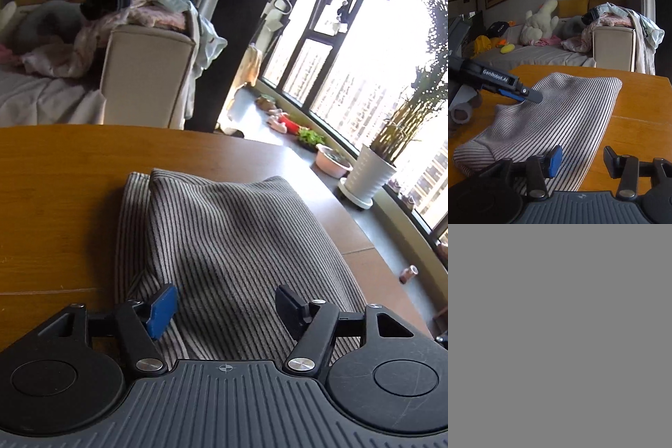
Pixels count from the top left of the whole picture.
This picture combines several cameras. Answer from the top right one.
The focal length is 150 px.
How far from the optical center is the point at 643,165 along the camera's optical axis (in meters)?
0.078

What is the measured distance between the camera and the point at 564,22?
1367 mm

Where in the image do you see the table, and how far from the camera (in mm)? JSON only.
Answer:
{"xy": [645, 122], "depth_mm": 243}

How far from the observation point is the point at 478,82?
0.639 feet

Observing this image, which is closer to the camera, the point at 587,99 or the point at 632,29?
the point at 587,99

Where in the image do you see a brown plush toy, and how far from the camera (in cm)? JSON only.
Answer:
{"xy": [452, 113], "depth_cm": 18.1}

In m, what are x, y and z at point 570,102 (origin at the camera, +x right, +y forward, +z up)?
(0.017, 0.251, 0.015)

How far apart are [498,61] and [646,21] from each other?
1317 millimetres

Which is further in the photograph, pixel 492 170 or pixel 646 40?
pixel 646 40

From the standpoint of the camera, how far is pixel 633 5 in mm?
1137

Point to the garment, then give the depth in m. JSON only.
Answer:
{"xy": [560, 113], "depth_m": 0.228}

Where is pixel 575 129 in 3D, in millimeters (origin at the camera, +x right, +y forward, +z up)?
(19, 184, -22)

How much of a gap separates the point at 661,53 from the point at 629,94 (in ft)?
3.412

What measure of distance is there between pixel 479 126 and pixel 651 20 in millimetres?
1262

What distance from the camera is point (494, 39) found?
1.898m

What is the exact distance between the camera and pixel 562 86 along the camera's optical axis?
0.323 meters

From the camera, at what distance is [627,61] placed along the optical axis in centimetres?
76.7

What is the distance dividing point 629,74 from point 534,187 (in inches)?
18.23

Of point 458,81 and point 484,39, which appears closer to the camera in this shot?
point 458,81

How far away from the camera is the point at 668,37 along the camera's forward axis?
2.936 ft
